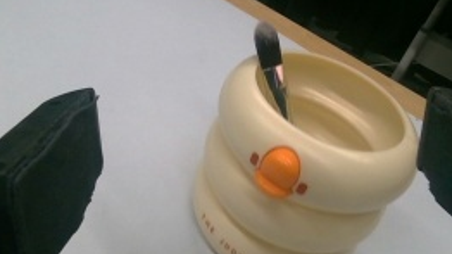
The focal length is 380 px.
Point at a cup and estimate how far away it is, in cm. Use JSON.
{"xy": [301, 180], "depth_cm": 15.1}
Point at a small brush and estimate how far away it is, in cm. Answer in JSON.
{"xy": [264, 33], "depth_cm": 19.1}
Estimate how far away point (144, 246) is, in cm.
20.3
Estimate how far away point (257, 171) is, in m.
0.159
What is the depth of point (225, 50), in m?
0.401
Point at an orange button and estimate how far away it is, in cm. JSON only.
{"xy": [278, 171], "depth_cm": 15.1}
